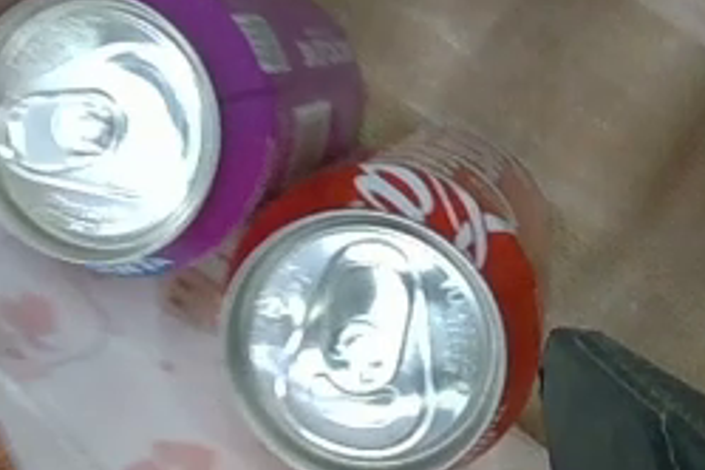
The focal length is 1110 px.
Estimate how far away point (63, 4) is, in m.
0.21
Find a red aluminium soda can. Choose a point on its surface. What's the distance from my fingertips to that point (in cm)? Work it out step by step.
Where the fingertips would meet: at (222, 354), depth ≈ 14.9 cm
Red aluminium soda can: at (383, 312), depth ≈ 20.5 cm
Ahead = object depth - fingertip depth = 20.5 - 14.9 = 5.6 cm
Right of the fingertips ≈ 2.7 cm
Down from the fingertips ≈ -0.1 cm
Straight-line distance = √(ahead² + right² + down²) = √(5.6² + 2.7² + (-0.1)²) = 6.2 cm
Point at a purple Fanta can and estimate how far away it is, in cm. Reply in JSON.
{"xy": [142, 100], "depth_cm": 21.2}
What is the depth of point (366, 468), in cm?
21.2
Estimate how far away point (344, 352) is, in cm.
20.8
